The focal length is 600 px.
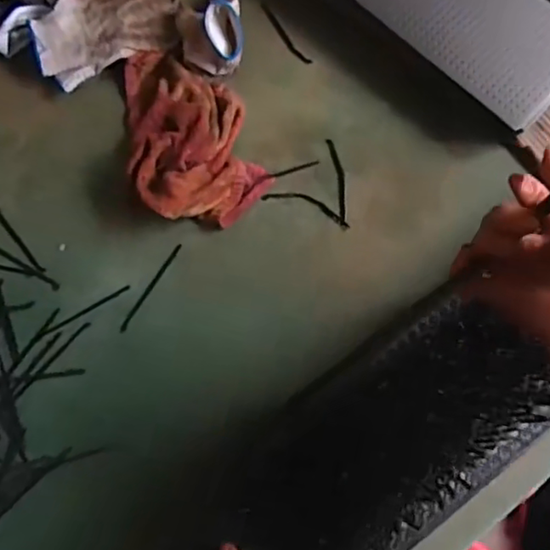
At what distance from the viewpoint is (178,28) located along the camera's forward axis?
70.3cm

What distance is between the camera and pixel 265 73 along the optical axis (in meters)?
0.712

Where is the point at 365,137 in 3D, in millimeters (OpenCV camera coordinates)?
(106, -161, 686)

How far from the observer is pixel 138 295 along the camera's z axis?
0.656 m

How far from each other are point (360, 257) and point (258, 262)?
0.112 meters

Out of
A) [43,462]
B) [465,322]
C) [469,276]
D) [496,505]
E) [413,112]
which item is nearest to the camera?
[469,276]

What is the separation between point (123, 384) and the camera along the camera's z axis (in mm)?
639

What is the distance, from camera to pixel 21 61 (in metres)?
0.735

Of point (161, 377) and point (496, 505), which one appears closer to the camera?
point (496, 505)

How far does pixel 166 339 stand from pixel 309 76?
34.7 cm

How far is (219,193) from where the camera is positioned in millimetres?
664

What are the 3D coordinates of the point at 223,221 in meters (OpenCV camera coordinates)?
(-0.055, -0.061, 0.663)

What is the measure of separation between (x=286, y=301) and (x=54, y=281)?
0.251 metres

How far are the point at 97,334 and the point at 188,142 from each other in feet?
0.740

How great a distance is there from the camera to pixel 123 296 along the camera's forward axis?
0.655m

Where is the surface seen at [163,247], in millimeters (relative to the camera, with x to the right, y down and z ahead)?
(-120, -32, 661)

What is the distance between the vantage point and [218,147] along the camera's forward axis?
662 millimetres

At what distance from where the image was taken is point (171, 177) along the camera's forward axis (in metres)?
0.633

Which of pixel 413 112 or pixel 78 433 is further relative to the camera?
pixel 413 112

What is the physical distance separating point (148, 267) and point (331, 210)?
20.8 centimetres

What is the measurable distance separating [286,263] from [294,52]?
10.33 inches

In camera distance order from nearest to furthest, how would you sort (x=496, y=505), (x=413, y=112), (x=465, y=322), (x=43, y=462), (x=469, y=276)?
1. (x=469, y=276)
2. (x=465, y=322)
3. (x=496, y=505)
4. (x=43, y=462)
5. (x=413, y=112)

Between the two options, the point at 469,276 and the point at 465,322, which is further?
the point at 465,322
